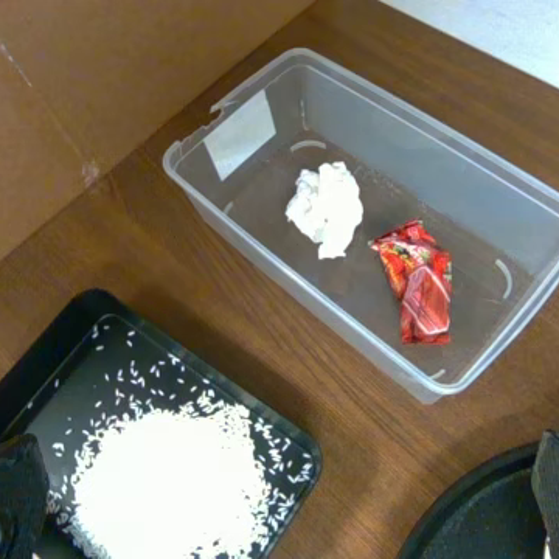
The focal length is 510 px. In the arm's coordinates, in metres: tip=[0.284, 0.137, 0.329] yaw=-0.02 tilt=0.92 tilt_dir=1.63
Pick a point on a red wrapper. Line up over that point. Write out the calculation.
Red wrapper: at (415, 258)
Spot straight below the gripper: (339, 514)
Error right in the picture ≈ 0.075 m
Error up in the picture ≈ 0.207 m
Picture right, in the arm's axes = (cos(yaw), sin(yaw)) = (cos(-0.02), sin(-0.02)) = (1.000, -0.020)
Picture up, in the arm's axes = (-sin(yaw), cos(yaw)) = (0.020, 1.000)
Move = error right × picture right + error up × picture up = 0.075 × (1.000, -0.020) + 0.207 × (0.020, 1.000) = (0.079, 0.205) m
Goal = tip + move = (0.284, 0.137) + (0.079, 0.205) = (0.363, 0.342) m
Length of the move = √(0.079² + 0.205²) = 0.220 m
Already lined up (within 0.02 m)? 0.220 ≥ 0.02, so no
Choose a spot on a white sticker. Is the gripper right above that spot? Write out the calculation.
White sticker: at (247, 131)
Spot straight below the gripper: (339, 514)
Error right in the picture ≈ -0.079 m
Error up in the picture ≈ 0.344 m
Picture right, in the arm's axes = (cos(yaw), sin(yaw)) = (cos(-0.02), sin(-0.02)) = (1.000, -0.020)
Picture up, in the arm's axes = (-sin(yaw), cos(yaw)) = (0.020, 1.000)
Move = error right × picture right + error up × picture up = -0.079 × (1.000, -0.020) + 0.344 × (0.020, 1.000) = (-0.072, 0.346) m
Goal = tip + move = (0.284, 0.137) + (-0.072, 0.346) = (0.212, 0.483) m
Length of the move = √((-0.072)² + 0.346²) = 0.353 m
Lined up (within 0.02 m)? 0.353 ≥ 0.02, so no
